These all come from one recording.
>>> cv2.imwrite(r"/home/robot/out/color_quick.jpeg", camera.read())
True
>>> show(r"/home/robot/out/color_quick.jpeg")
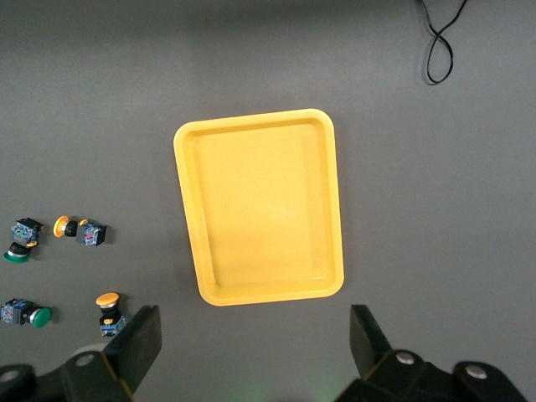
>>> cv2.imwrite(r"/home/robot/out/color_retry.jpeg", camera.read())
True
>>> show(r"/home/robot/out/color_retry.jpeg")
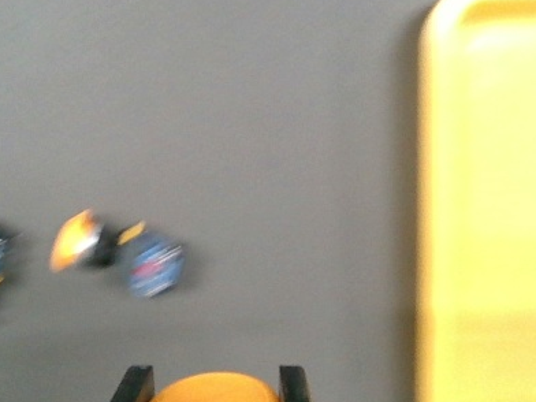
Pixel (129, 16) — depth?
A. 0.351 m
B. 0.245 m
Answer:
A
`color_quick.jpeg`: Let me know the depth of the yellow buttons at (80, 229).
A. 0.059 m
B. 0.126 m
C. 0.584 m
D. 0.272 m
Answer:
C
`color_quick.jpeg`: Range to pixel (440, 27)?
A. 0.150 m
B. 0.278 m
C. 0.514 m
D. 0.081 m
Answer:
C
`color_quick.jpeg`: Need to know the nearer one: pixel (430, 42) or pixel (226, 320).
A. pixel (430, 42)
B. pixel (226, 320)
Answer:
A
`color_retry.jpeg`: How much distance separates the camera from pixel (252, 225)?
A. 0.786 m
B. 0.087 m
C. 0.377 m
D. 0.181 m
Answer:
C
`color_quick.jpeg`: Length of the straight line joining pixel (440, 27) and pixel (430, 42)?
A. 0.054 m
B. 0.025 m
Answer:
B
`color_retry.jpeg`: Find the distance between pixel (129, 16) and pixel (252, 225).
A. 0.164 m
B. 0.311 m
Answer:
A
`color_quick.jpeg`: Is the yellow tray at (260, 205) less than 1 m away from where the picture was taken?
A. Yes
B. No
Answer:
A
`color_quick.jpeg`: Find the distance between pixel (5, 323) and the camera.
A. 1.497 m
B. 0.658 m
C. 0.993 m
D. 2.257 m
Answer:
B
